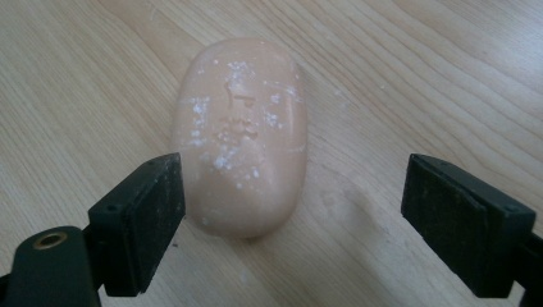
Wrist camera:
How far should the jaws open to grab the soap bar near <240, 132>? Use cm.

6 centimeters

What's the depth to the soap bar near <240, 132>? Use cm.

About 11 centimeters.

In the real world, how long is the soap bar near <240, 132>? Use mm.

Best guess, 86 millimeters.

